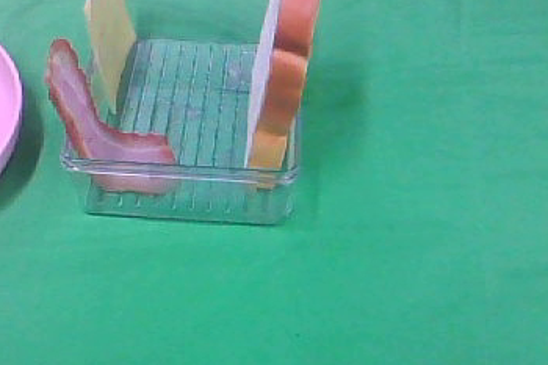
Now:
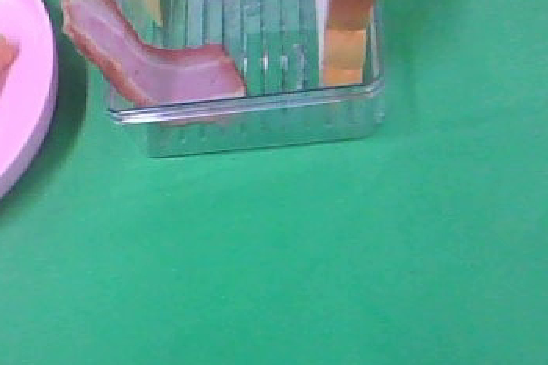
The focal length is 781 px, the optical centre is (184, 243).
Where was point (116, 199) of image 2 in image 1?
[49, 242]
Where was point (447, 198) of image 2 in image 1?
[335, 282]
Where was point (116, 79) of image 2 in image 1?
[74, 136]
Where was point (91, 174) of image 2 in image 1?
[30, 218]
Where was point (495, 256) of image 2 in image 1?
[369, 333]
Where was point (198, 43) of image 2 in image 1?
[144, 132]
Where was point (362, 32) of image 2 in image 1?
[284, 138]
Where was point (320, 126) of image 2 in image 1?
[238, 207]
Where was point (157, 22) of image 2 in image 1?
[112, 111]
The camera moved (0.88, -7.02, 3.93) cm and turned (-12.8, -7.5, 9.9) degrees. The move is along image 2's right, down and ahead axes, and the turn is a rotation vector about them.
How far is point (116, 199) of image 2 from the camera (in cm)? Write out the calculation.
In image 1: (49, 242)
Lens distortion: small
Without the rotation = (49, 242) rotated by (12.8, 7.5, -9.9) degrees = (137, 81)
Disparity in y = 81 - 199 = -118 px
Pixels from centre = 81 - 243 = -162 px
Depth = (focal length × move down - pixels from centre × move ahead) / disparity = (781 × (-7.02) - (-162) × 3.93) / (-118) = (-5482.62 - (-636.66)) / (-118) = -4845.96 / (-118) = 41.1 cm
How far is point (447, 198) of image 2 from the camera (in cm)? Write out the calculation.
In image 1: (335, 282)
Lens distortion: small
Without the rotation = (335, 282) rotated by (12.8, 7.5, -9.9) degrees = (437, 68)
Disparity in y = 68 - 198 = -130 px
Pixels from centre = 68 - 243 = -175 px
Depth = (focal length × move down - pixels from centre × move ahead) / disparity = (781 × (-7.02) - (-175) × 3.93) / (-130) = (-5482.62 - (-687.75)) / (-130) = -4794.87 / (-130) = 36.9 cm
